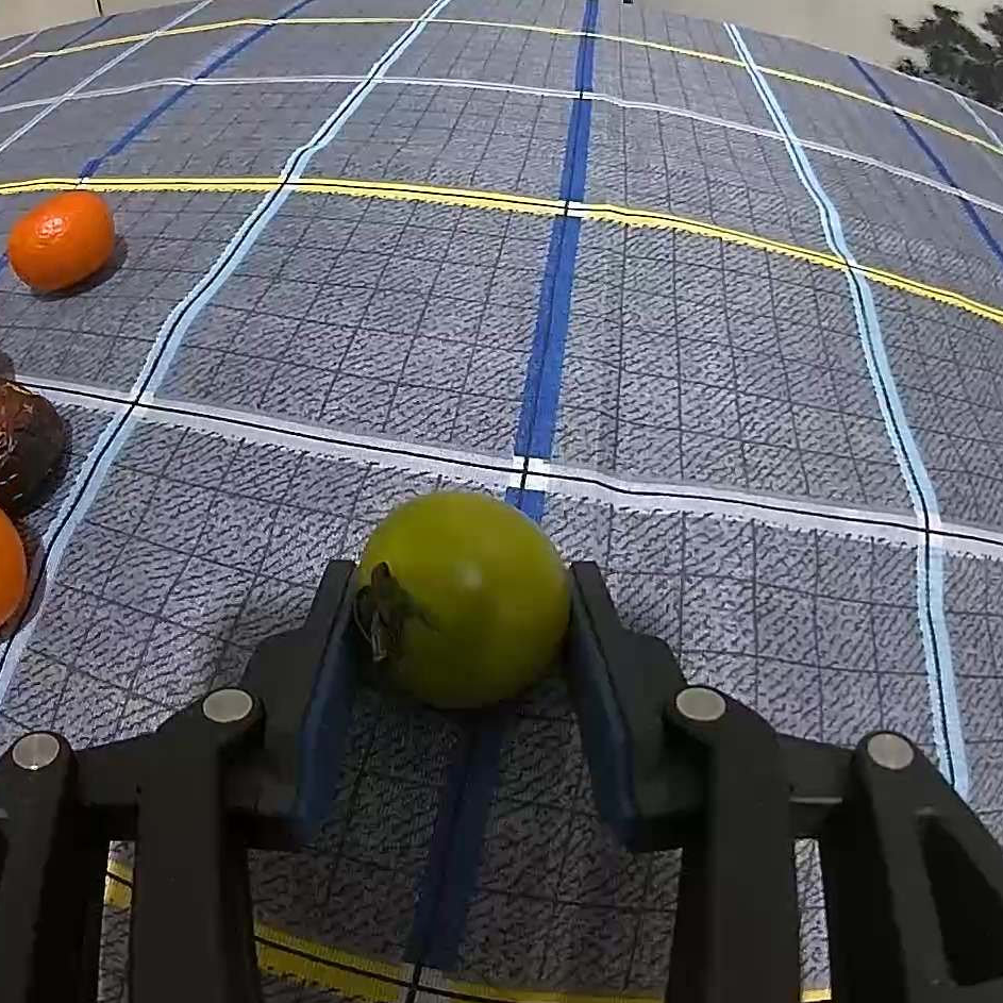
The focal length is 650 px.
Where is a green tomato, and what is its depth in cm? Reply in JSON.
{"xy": [462, 598], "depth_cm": 9.4}
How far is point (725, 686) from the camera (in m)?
0.113
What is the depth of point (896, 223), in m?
0.223
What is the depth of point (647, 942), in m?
0.081
